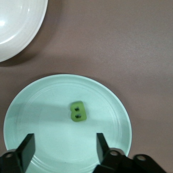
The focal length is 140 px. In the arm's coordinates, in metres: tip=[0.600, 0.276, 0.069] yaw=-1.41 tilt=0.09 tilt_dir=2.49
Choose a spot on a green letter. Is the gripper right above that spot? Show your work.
Green letter: at (78, 111)
Where the gripper would land: (70, 116)
Gap right in the picture ≈ 0.014 m
Gap up in the picture ≈ 0.011 m
Picture right, in the arm's axes = (cos(yaw), sin(yaw)) = (cos(-1.41), sin(-1.41)) = (0.160, -0.987)
Picture up, in the arm's axes = (-sin(yaw), cos(yaw)) = (0.987, 0.160)
Move = gap right × picture right + gap up × picture up = 0.014 × (0.160, -0.987) + 0.011 × (0.987, 0.160) = (0.013, -0.012) m
Target = tip + move = (0.600, 0.276) + (0.013, -0.012) = (0.613, 0.264) m
Distance to move = √(0.013² + (-0.012)²) = 0.018 m
Lined up (within 0.02 m)? 0.018 < 0.02, so yes
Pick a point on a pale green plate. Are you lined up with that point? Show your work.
Pale green plate: at (31, 119)
Where the gripper would land: (70, 116)
Gap right in the picture ≈ -0.064 m
Gap up in the picture ≈ -0.004 m
Picture right, in the arm's axes = (cos(yaw), sin(yaw)) = (cos(-1.41), sin(-1.41)) = (0.160, -0.987)
Picture up, in the arm's axes = (-sin(yaw), cos(yaw)) = (0.987, 0.160)
Move = gap right × picture right + gap up × picture up = -0.064 × (0.160, -0.987) + (-0.004) × (0.987, 0.160) = (-0.014, 0.063) m
Target = tip + move = (0.600, 0.276) + (-0.014, 0.063) = (0.586, 0.339) m
Distance to move = √((-0.014)² + 0.063²) = 0.065 m
Lined up (within 0.02 m)? 0.065 ≥ 0.02, so no
